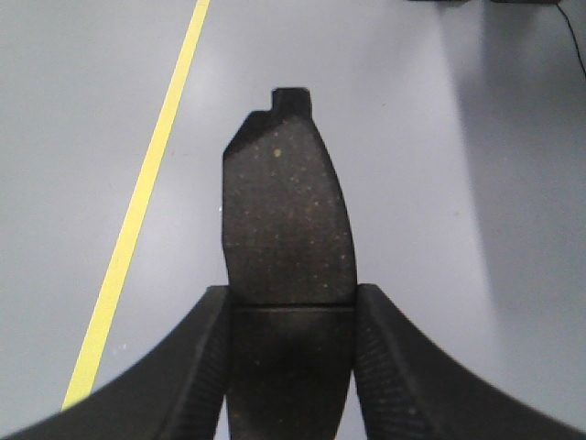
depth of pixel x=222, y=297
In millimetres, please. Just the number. 106
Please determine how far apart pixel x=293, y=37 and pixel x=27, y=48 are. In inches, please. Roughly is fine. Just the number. 42
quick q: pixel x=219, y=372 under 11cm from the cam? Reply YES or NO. YES.
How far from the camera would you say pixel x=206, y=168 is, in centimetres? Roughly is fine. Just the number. 145
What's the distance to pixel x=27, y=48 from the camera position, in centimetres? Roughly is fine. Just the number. 184
